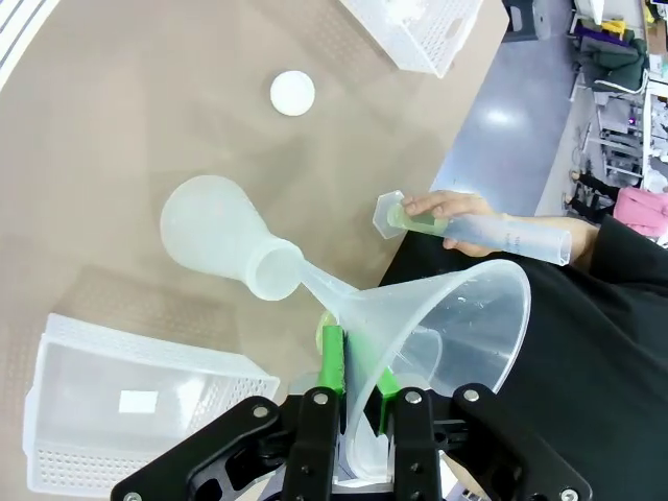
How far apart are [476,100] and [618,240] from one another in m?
2.042

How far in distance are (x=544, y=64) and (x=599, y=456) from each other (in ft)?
11.305

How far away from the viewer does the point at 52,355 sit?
12.63 inches

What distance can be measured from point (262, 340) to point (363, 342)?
407 mm

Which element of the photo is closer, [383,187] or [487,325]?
[487,325]

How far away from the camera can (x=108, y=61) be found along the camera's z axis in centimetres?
27.8

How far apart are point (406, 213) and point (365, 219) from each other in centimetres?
10.7

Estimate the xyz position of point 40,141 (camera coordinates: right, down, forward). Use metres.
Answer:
(-0.272, -0.106, 0.261)

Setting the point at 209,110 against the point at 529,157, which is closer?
the point at 209,110

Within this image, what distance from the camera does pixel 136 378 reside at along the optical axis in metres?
0.396

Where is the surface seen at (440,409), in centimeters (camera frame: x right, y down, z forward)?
(3.2, 4.6, 10.4)

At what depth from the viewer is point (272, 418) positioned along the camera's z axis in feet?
0.311

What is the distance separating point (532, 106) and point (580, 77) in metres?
1.175

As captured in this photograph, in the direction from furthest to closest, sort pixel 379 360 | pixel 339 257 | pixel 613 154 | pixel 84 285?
pixel 613 154, pixel 339 257, pixel 84 285, pixel 379 360

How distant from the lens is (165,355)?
365 millimetres

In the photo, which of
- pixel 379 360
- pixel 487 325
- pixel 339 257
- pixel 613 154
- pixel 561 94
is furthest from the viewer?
pixel 613 154

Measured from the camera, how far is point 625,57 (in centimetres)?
232.7

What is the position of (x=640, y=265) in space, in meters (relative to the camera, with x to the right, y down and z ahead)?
(0.459, 0.014, 0.436)

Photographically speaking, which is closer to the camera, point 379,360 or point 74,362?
point 379,360

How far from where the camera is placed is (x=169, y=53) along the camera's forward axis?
314mm

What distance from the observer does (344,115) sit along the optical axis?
474mm

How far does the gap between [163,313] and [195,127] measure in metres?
0.210

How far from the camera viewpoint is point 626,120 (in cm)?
388.6
